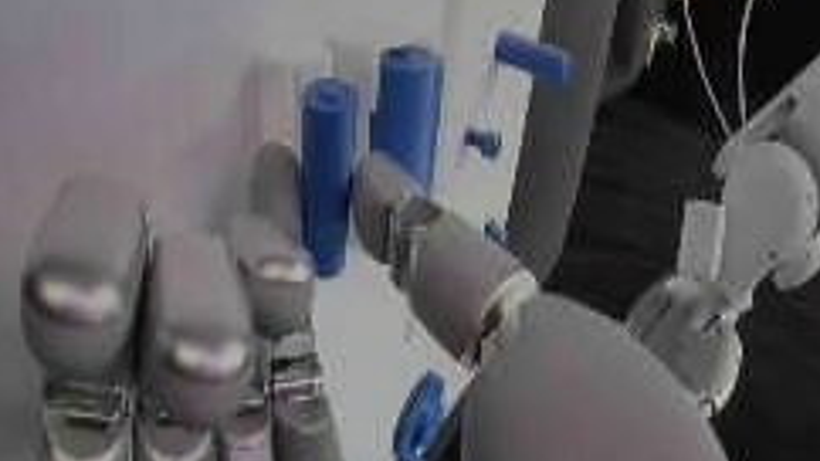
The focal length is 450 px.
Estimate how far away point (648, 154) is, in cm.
199.7
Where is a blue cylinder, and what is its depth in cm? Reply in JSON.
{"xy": [404, 127], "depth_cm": 14.9}
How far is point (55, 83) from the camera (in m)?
0.083
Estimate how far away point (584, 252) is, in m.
1.419
